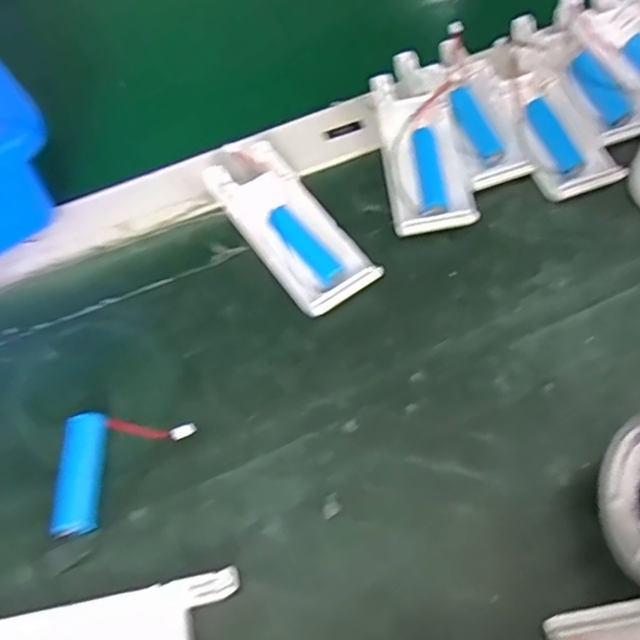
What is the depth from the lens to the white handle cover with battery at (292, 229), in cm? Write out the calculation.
Edge pixels: (217, 151), (350, 297)
Real size parallel to the image plane ≈ 10.3 cm
Size in pixels = √((350 - 217)² + (297 - 151)²) = 197 px
Focal length ≈ 640 px
Distance from the camera = focal length · real size / size in pixels = 640 · 10.3 / 197 = 33.5 cm
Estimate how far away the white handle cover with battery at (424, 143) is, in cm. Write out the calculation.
Edge pixels: (406, 51), (438, 231)
Real size parallel to the image plane ≈ 10.1 cm
Size in pixels = √((438 - 406)² + (231 - 51)²) = 183 px
Distance from the camera = focal length · real size / size in pixels = 640 · 10.1 / 183 = 35.3 cm
